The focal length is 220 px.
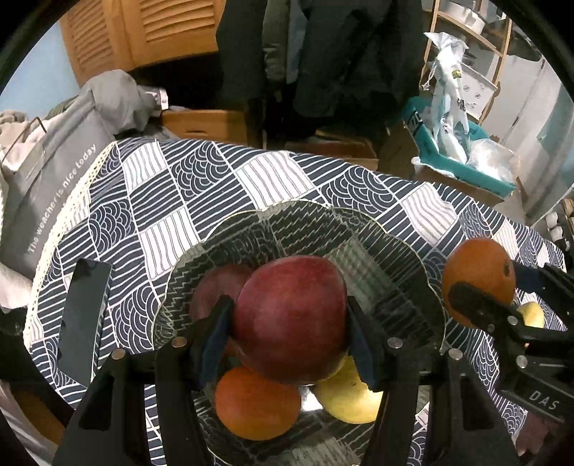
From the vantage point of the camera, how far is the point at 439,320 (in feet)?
0.483

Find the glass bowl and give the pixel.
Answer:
(395,251)

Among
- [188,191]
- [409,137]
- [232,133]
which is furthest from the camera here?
[232,133]

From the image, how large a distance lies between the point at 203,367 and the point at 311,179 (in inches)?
9.14

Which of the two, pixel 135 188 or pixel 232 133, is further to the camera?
pixel 232 133

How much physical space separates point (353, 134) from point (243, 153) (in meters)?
0.532

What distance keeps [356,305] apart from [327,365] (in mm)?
32

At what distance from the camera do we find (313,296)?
3.72 inches

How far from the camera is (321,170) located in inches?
10.26

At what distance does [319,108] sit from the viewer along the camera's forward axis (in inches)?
15.78

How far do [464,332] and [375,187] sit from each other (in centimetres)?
20.2

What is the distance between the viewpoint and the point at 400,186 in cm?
24.1

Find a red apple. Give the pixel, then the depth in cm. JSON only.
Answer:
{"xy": [291, 319], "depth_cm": 8.9}

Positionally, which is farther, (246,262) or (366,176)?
(366,176)

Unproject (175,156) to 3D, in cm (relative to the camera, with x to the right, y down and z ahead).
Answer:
(-15.4, -11.9, 26.6)

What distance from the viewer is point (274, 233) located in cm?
23.5

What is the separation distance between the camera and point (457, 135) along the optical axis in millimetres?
372

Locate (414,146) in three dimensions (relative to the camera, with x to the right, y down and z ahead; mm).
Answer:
(294, -217, 407)

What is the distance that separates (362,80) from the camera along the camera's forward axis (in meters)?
0.398
